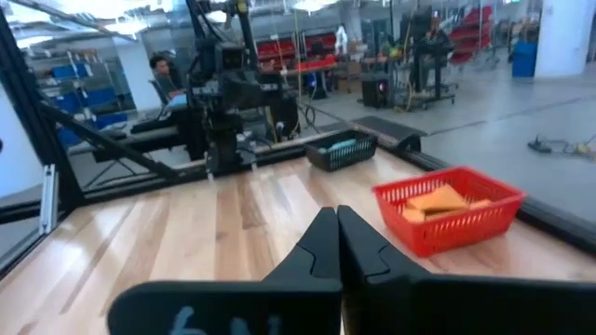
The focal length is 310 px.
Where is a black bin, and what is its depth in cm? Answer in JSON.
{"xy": [331, 159], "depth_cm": 66.9}
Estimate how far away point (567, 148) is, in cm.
249.7
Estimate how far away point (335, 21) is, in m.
4.145
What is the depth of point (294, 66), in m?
4.147
